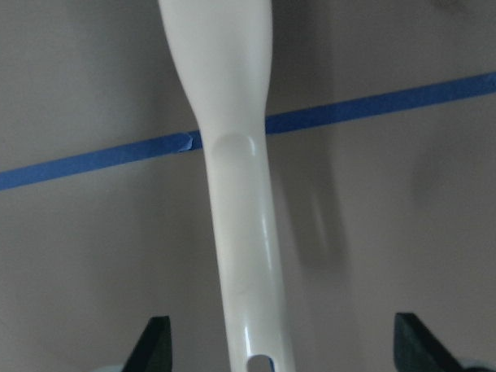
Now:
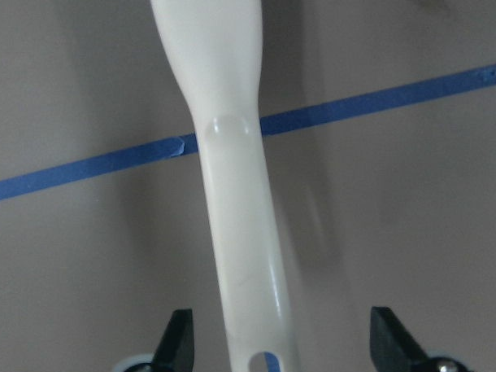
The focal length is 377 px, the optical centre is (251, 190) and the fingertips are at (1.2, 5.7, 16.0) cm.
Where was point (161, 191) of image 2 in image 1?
[169, 183]
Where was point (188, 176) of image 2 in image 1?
[196, 170]
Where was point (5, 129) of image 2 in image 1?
[18, 121]
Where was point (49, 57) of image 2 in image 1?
[60, 51]
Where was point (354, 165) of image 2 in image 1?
[359, 164]
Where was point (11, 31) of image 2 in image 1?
[22, 24]
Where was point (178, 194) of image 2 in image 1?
[185, 186]
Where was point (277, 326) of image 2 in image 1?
[274, 331]
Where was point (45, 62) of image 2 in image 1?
[57, 56]
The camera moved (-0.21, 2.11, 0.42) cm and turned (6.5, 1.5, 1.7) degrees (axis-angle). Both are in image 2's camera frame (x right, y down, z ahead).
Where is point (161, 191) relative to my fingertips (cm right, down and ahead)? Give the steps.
Match in image 1: (169, 183)
Lens distortion: small
Without the rotation = (169, 183) rotated by (-6.5, -1.5, -1.7) degrees = (159, 229)
Shift in y = 229 - 191 = 38 px
Pixels from centre = 229 - 190 = 39 px
Depth = (focal length * move down - pixels from centre * move ahead) / shift = (377 * 2.11 - 39 * 0.42) / 38 = (795.47 - 16.38) / 38 = 779.09 / 38 = 20.5 cm
Right of the camera = (x - centre x) * depth / focal length = (161 - 251) * 20.5 / 377 = -4.9 cm
Down from the camera = (y - centre y) * depth / focal length = (191 - 190) * 20.5 / 377 = 0.1 cm
Offset = (right, down, depth) - fingertips = (-4.9, 0.1, 20.5) - (1.2, 5.7, 16.0) = (-6.1, -5.6, 4.5) cm
Would the fingertips close on that exact spot? no
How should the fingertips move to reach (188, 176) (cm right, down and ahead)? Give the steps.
Match in image 1: (196, 170)
Lens distortion: small
Without the rotation = (196, 170) rotated by (-6.5, -1.5, -1.7) degrees = (186, 215)
Shift in y = 215 - 176 = 39 px
Pixels from centre = 215 - 190 = 25 px
Depth = (focal length * move down - pixels from centre * move ahead) / shift = (377 * 2.11 - 25 * 0.42) / 39 = (795.47 - 10.5) / 39 = 784.97 / 39 = 20.1 cm
Right of the camera = (x - centre x) * depth / focal length = (188 - 251) * 20.1 / 377 = -3.4 cm
Down from the camera = (y - centre y) * depth / focal length = (176 - 190) * 20.1 / 377 = -0.7 cm
Offset = (right, down, depth) - fingertips = (-3.4, -0.7, 20.1) - (1.2, 5.7, 16.0) = (-4.6, -6.4, 4.1) cm
Would the fingertips close on that exact spot? no
